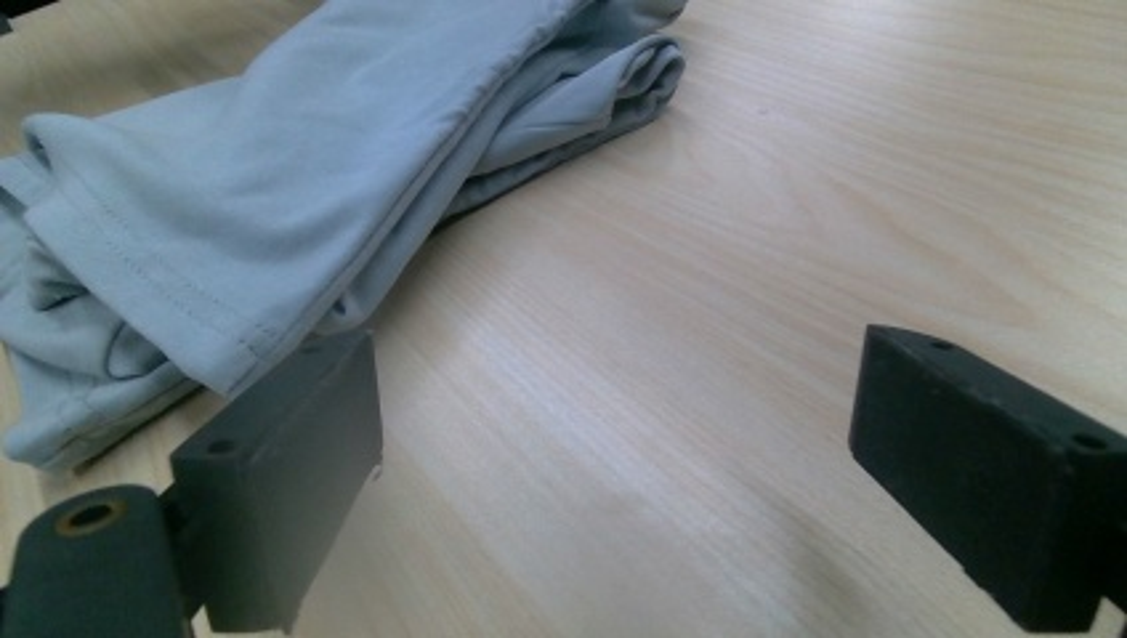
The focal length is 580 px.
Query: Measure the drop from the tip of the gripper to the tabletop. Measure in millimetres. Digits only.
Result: 33
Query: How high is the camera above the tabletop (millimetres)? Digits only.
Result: 126
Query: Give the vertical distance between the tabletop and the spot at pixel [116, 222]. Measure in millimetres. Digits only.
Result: 38
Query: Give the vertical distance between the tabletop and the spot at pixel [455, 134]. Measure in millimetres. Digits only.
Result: 33
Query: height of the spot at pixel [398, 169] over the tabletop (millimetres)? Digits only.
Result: 34
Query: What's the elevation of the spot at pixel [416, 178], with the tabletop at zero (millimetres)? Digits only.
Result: 32
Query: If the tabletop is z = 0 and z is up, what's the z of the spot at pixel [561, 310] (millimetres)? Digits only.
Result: 0
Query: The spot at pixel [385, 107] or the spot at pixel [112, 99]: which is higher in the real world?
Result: spot at pixel [385, 107]
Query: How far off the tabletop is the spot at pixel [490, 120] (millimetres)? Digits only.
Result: 26
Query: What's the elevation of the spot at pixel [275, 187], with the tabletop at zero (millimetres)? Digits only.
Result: 35
